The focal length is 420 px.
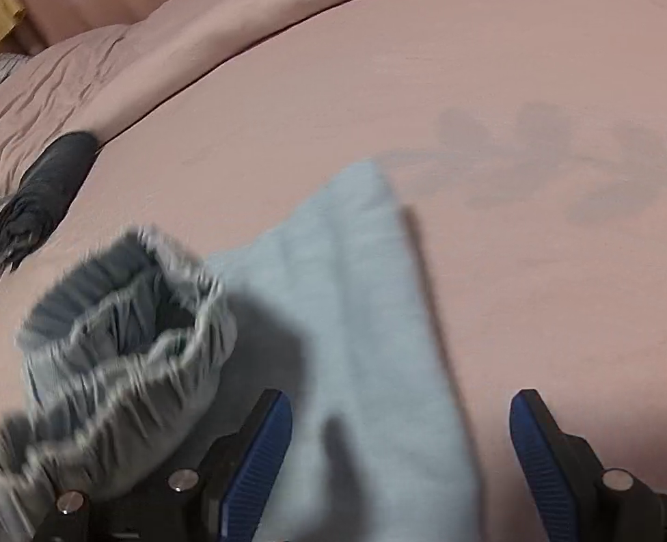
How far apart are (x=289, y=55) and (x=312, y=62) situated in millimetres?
75

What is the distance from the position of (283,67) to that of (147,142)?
0.223 m

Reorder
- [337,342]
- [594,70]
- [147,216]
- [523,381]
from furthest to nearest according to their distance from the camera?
[147,216] > [594,70] > [337,342] > [523,381]

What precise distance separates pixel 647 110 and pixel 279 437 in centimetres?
23.3

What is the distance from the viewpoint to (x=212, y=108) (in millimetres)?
457

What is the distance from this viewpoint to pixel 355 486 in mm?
131

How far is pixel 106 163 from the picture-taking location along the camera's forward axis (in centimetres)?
58.2

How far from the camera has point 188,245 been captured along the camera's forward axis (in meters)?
0.283

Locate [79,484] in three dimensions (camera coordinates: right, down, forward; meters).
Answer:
(-0.082, 0.063, 0.101)

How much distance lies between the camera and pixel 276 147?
0.311 m

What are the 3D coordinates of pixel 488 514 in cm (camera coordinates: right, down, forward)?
(4.6, 7.6, 10.9)

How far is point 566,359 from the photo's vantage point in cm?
12.5

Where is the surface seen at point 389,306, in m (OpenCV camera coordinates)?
(0.022, 0.014, 0.166)

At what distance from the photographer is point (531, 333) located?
0.137 meters

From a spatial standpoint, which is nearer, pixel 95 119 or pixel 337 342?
pixel 337 342

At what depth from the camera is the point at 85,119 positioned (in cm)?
66.9

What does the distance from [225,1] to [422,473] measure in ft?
2.354

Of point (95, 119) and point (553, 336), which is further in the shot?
point (95, 119)

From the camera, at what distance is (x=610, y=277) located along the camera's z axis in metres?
0.133

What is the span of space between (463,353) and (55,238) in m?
0.588

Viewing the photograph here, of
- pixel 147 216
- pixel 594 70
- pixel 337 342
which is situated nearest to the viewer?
pixel 337 342

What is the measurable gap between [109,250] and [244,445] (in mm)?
128

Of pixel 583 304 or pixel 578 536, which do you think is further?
pixel 583 304
